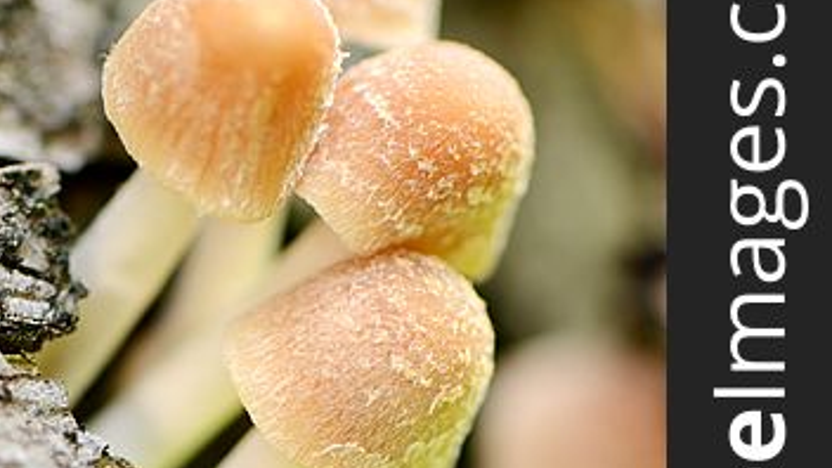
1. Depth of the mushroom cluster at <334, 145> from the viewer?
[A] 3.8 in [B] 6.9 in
[A] 3.8 in
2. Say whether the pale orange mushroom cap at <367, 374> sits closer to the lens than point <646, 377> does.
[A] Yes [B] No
[A] Yes
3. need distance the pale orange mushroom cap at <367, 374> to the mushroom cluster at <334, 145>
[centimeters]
1.0 cm.
